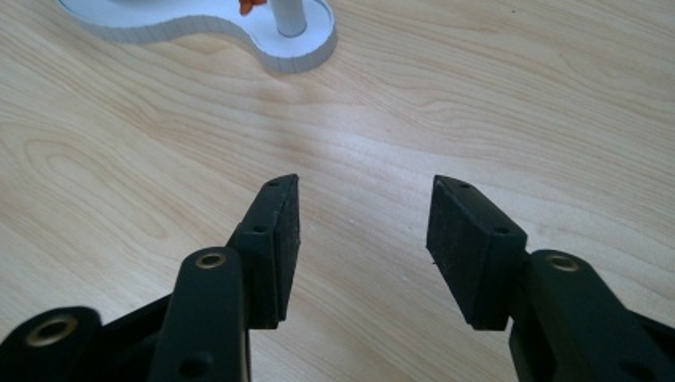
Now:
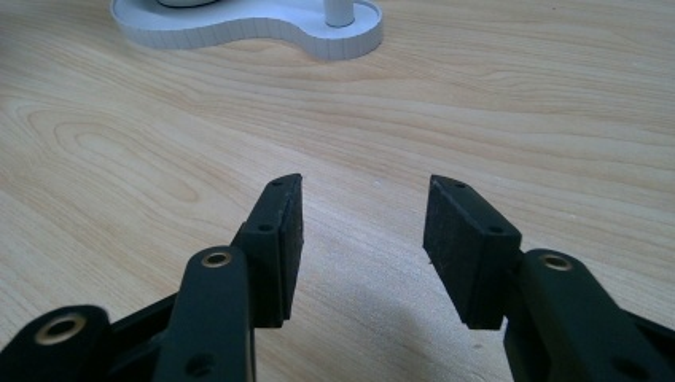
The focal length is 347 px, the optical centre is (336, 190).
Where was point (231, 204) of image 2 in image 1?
[193, 243]
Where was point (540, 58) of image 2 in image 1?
[481, 84]
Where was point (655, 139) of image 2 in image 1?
[547, 193]
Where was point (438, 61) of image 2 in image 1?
[385, 82]
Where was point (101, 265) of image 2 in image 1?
[95, 295]
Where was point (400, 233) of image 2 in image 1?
[325, 277]
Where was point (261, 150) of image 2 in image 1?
[217, 186]
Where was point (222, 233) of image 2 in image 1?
hidden
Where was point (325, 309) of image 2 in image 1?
[265, 339]
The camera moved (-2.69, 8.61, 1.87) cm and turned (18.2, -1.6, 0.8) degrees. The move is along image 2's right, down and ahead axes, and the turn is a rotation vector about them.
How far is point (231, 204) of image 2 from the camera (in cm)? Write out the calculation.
Match in image 1: (193, 243)
Lens distortion: small
With the camera's turn undone = (193, 243) rotated by (-18.2, 1.6, -0.8) degrees = (191, 367)
Disparity in y = 367 - 204 = 163 px
Pixels from centre = 367 - 190 = 177 px
Depth = (focal length × move down - pixels from centre × move ahead) / disparity = (347 × 8.61 - 177 × 1.87) / 163 = (2987.67 - 330.99) / 163 = 2656.68 / 163 = 16.3 cm
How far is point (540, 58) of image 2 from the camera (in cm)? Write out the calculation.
Match in image 1: (481, 84)
Lens distortion: small
With the camera's turn undone = (481, 84) rotated by (-18.2, 1.6, -0.8) degrees = (485, 195)
Disparity in y = 195 - 58 = 137 px
Pixels from centre = 195 - 190 = 5 px
Depth = (focal length × move down - pixels from centre × move ahead) / disparity = (347 × 8.61 - 5 × 1.87) / 137 = (2987.67 - 9.35) / 137 = 2978.32 / 137 = 21.7 cm
